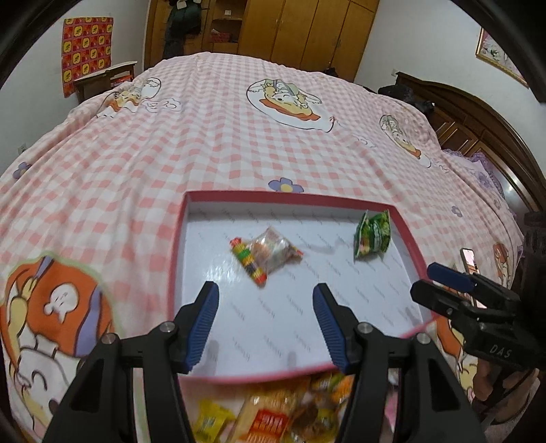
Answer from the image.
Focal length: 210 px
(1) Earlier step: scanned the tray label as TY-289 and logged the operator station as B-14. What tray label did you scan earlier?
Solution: TY-289
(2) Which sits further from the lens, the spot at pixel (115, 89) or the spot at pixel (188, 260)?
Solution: spot at pixel (115, 89)
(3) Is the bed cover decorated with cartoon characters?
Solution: Yes, it is
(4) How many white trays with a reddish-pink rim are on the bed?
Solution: There is one tray.
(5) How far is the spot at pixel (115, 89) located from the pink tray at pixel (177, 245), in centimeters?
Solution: 73.7
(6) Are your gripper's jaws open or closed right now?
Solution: Open
